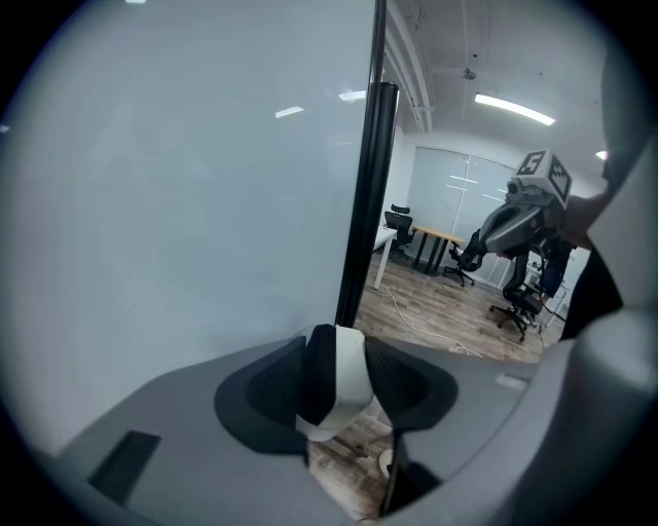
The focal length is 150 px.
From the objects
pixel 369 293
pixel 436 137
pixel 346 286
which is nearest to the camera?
pixel 346 286

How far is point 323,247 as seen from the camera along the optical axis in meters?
0.109

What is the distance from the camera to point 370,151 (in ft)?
0.366

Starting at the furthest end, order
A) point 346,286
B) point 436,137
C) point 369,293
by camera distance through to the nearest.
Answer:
point 436,137 > point 369,293 > point 346,286

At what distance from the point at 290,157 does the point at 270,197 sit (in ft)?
0.069

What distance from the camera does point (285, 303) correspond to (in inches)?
3.62

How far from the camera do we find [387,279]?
223.0 cm

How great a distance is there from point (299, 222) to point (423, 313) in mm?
1953

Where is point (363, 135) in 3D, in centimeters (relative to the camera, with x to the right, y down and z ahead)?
(2.6, -10.1, 10.2)

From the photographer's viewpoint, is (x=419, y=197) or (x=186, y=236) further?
(x=419, y=197)

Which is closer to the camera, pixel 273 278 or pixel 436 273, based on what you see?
pixel 273 278

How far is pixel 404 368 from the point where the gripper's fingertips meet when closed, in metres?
0.058

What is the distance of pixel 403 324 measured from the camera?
4.715 feet

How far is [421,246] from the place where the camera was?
9.393 feet

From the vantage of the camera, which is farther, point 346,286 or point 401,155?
point 401,155

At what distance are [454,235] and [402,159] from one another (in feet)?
5.961

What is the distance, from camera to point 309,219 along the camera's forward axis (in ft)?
0.287

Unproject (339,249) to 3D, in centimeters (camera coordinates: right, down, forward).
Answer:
(0.8, -1.1, 13.1)

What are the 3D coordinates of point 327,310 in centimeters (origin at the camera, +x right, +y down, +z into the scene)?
(-0.3, 4.8, 14.9)

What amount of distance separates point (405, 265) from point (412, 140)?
2559 millimetres

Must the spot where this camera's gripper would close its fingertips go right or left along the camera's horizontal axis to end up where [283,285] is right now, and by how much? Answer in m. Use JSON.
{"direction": "left", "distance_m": 0.035}

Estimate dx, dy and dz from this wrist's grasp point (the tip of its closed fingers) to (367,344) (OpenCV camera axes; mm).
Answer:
(16, 0, -17)

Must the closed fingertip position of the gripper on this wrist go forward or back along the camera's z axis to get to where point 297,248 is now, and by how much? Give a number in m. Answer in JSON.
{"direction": "back", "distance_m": 0.023}

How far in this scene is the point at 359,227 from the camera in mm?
142

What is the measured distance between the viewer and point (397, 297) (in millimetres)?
1851

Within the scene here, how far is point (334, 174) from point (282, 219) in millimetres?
49

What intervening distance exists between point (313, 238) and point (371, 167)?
0.274ft
